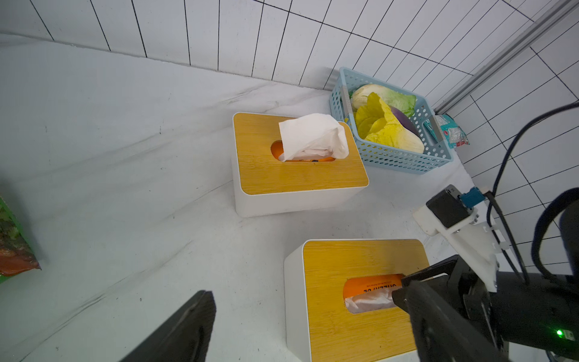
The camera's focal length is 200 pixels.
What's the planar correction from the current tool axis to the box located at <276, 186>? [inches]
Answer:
1.2 left, 1.6 down
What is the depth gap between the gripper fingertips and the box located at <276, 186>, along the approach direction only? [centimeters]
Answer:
17.9
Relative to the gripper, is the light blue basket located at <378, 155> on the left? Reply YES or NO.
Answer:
NO
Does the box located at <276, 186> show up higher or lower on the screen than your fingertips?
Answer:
higher
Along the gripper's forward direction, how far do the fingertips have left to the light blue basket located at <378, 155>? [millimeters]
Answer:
364
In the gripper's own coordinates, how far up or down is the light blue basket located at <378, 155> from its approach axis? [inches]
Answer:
2.6 down
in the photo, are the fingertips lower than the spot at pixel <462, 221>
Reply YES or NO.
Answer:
YES
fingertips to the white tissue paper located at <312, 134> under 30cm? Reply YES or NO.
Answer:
YES
